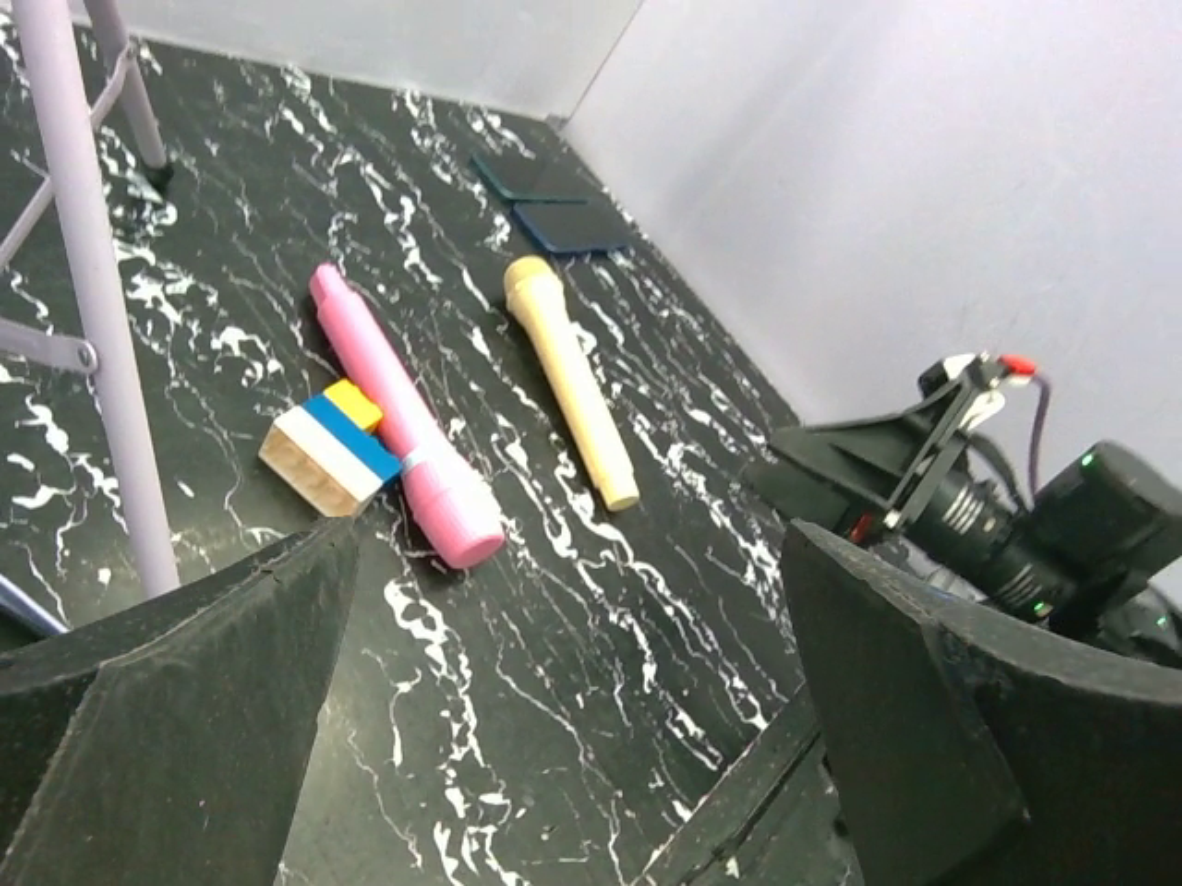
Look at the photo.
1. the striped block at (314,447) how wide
6.5 cm
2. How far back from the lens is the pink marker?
40.6 cm
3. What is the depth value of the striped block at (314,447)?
38.7 cm
